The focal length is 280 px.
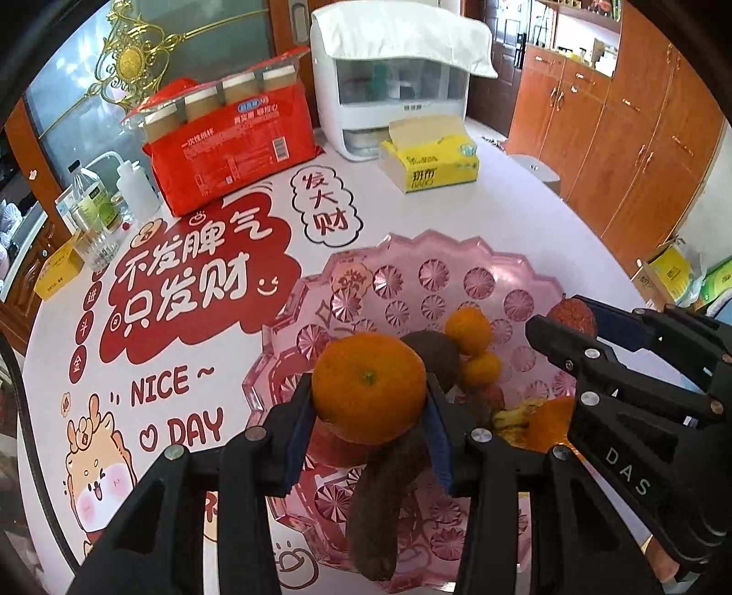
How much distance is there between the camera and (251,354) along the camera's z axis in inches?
10.22

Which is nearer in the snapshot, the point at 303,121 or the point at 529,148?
the point at 303,121

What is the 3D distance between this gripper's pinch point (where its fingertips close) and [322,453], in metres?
0.058

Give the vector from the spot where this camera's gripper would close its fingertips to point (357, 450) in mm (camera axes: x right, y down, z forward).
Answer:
(-4, 44, 15)

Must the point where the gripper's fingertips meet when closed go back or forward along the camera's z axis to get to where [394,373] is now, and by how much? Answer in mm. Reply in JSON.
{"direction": "back", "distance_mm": 38}

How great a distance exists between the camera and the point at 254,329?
27.4 centimetres

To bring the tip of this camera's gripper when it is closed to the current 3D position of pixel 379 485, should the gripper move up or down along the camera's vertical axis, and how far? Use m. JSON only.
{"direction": "down", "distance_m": 0.064}

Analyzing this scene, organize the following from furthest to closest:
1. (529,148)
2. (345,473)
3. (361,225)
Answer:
(529,148), (361,225), (345,473)

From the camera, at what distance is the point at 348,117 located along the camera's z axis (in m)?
0.355

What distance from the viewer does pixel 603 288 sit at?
0.286 m

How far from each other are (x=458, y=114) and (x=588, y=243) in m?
0.309

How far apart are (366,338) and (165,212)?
1.744 ft

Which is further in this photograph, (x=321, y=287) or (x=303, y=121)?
(x=303, y=121)

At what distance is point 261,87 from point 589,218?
1.851m

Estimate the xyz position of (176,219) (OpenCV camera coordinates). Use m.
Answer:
(-0.330, -0.161, 0.397)

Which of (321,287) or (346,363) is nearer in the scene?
(346,363)

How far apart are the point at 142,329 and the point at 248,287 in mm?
162

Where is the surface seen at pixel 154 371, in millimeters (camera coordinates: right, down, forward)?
(-236, 69, 248)

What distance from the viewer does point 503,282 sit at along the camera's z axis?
23.3 centimetres

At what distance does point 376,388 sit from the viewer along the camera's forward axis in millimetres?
89

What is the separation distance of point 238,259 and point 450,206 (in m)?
0.298

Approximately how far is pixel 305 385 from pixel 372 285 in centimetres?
15.0

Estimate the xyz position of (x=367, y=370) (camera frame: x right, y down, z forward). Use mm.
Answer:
(1, 20, 92)

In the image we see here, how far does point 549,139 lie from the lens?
1301 millimetres

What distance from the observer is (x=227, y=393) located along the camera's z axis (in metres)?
0.237

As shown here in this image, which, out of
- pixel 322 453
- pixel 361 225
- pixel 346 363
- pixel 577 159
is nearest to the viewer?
pixel 346 363

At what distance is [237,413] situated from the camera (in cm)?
22.7
